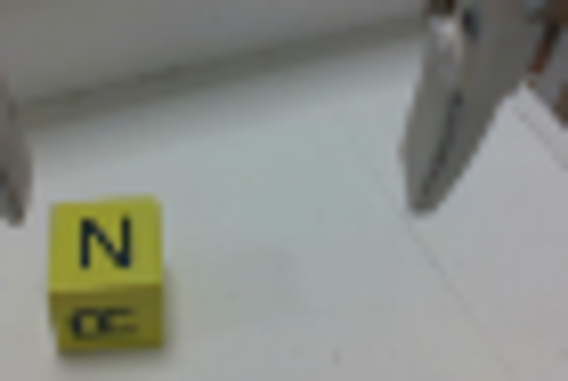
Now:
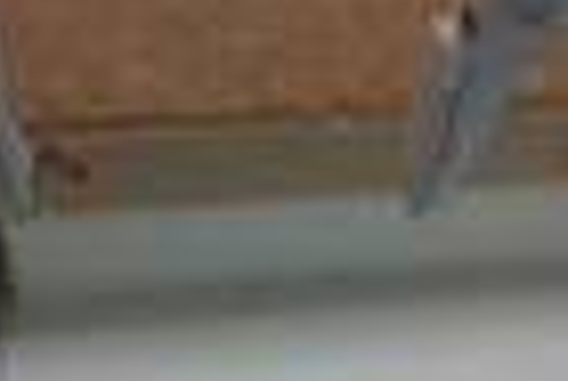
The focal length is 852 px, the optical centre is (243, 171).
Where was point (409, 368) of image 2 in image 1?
[234, 133]
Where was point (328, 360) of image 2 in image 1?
[150, 142]
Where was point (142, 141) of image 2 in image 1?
out of view
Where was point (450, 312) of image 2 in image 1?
[267, 77]
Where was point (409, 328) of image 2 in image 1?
[229, 98]
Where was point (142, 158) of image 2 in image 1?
out of view
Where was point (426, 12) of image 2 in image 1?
out of view
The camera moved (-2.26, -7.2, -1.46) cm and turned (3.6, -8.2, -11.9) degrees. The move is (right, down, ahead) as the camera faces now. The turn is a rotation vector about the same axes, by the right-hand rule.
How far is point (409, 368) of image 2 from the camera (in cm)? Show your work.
Match in image 1: (234, 133)
Lens distortion: small
With the camera's turn undone = (234, 133) rotated by (-3.6, 8.2, 11.9) degrees = (358, 198)
Parallax in y = 198 - 368 = -170 px
Pixels from centre = 198 - 171 = 27 px
Depth = (focal length · move down - pixels from centre · move ahead) / parallax = (852 · (-7.2) - 27 · (-1.46)) / (-170) = (-6134.4 - (-39.42)) / (-170) = -6094.98 / (-170) = 35.9 cm
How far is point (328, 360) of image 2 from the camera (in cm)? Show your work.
Match in image 1: (150, 142)
Lens distortion: small
With the camera's turn undone = (150, 142) rotated by (-3.6, 8.2, 11.9) degrees = (274, 189)
Parallax in y = 189 - 360 = -171 px
Pixels from centre = 189 - 171 = 18 px
Depth = (focal length · move down - pixels from centre · move ahead) / parallax = (852 · (-7.2) - 18 · (-1.46)) / (-171) = (-6134.4 - (-26.28)) / (-171) = -6108.12 / (-171) = 35.7 cm
